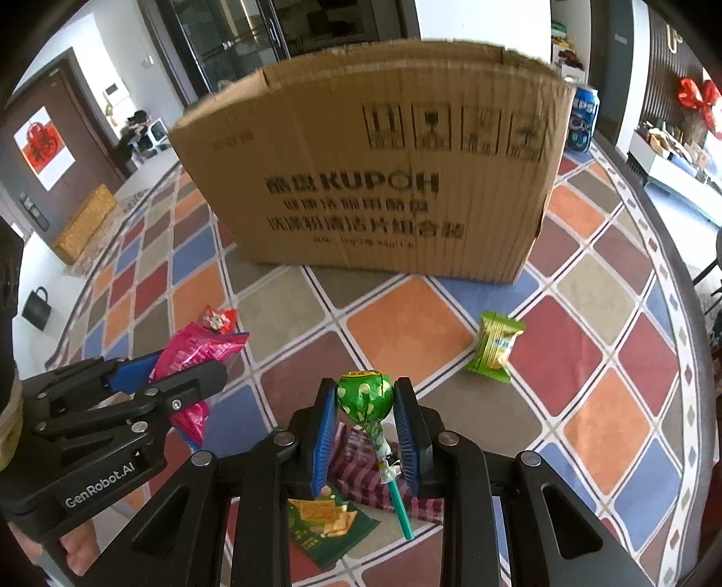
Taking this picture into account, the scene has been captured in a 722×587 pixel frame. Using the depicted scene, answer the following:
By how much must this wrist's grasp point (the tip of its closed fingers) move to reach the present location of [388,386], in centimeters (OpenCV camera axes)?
(0.9, -0.6, -1.7)

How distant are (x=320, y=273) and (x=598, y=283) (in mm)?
240

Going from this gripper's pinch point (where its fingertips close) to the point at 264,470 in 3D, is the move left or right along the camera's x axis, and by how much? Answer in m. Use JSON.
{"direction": "left", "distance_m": 0.028}

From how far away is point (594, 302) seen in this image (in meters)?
0.17

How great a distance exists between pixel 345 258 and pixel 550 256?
0.568 ft

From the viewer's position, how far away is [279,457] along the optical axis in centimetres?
6.9

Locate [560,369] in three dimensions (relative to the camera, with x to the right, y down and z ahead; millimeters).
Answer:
(132, 39, 151)

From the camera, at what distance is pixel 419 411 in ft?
0.30

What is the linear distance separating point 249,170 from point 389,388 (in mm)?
145

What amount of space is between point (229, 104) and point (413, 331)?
18.0 cm

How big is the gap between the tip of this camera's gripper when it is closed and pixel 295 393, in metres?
0.07

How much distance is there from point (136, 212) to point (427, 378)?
0.67 m

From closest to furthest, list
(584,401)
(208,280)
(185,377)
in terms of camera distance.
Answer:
1. (185,377)
2. (584,401)
3. (208,280)

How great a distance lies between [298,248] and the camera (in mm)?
208

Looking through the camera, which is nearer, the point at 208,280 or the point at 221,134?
the point at 221,134

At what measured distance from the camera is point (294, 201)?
0.16 m

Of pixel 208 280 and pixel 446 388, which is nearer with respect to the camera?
pixel 446 388

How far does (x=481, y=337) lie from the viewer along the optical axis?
16.4 centimetres

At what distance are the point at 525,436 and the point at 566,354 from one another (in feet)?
0.21

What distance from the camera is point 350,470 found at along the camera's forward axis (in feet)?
0.46

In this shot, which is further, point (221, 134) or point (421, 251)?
point (421, 251)

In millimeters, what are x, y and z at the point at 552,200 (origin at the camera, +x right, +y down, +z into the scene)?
(198, -117, 228)

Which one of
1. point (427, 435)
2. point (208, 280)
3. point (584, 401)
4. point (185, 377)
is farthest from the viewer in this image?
point (208, 280)

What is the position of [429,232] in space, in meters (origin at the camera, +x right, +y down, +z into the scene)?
(0.039, -0.048, 0.161)

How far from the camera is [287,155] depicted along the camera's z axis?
13.0 centimetres

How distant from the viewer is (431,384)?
16.7cm

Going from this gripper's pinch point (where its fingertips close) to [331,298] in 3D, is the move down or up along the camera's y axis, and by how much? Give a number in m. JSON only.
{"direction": "up", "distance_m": 0.047}
